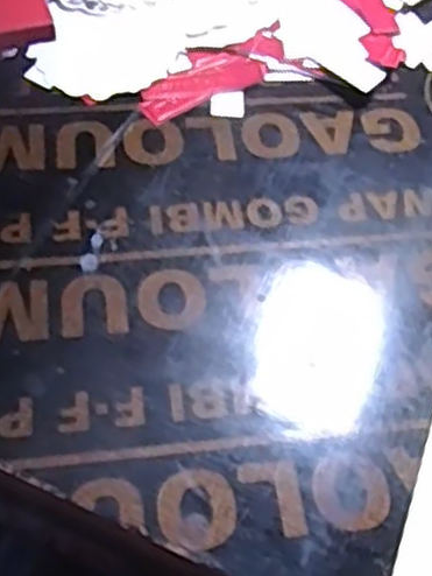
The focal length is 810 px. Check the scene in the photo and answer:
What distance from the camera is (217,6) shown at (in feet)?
1.308

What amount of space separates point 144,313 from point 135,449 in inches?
2.14

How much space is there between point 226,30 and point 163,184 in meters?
0.098

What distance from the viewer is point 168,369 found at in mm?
305

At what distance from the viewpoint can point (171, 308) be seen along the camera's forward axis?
0.319 m

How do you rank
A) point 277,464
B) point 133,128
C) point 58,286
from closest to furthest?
point 277,464 < point 58,286 < point 133,128

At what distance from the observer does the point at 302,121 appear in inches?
14.77

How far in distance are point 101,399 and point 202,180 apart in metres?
0.110

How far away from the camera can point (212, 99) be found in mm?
376

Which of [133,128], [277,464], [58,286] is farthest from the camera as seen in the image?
[133,128]

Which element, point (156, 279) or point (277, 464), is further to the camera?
point (156, 279)

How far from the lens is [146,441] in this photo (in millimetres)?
292

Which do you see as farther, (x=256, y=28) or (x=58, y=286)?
(x=256, y=28)

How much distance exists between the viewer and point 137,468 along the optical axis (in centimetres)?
28.6

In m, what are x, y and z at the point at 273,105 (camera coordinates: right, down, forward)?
(0.027, -0.087, 0.379)

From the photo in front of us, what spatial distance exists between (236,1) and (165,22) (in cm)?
3.9

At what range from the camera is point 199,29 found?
392 mm

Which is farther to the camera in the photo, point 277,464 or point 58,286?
point 58,286

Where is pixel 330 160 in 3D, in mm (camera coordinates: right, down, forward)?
(52, -58, 364)

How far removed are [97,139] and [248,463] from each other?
0.522 feet

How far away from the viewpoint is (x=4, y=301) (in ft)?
1.028

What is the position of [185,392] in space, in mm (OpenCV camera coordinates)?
(-11, 38, 302)

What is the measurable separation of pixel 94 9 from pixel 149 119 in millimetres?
71
